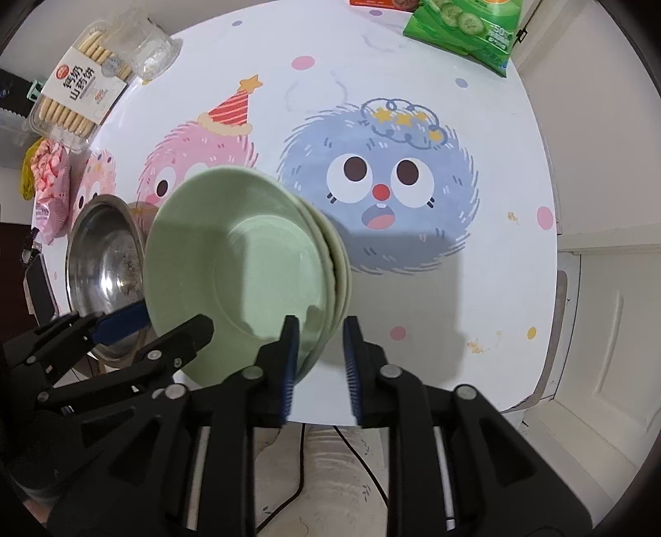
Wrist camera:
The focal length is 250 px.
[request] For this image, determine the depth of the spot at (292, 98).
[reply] 22.0 cm
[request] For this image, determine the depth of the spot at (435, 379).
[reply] 20.2 cm
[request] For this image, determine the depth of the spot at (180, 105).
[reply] 24.0 cm
